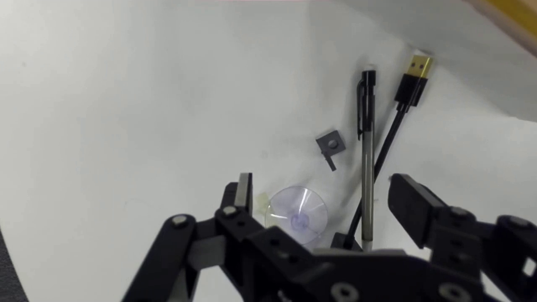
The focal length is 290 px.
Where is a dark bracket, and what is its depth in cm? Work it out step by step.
Location: (330, 143)
Edges: (323, 155), (344, 145)
Size in the image = √((344 - 323)² + (155 - 145)²) = 23 px
Real size ≈ 1.6 cm
Depth = focal length · real size / size in the image = 290 · 1.6 / 23 = 20.2 cm
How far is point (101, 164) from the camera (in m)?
0.208
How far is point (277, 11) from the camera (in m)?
0.178
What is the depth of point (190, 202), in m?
0.218
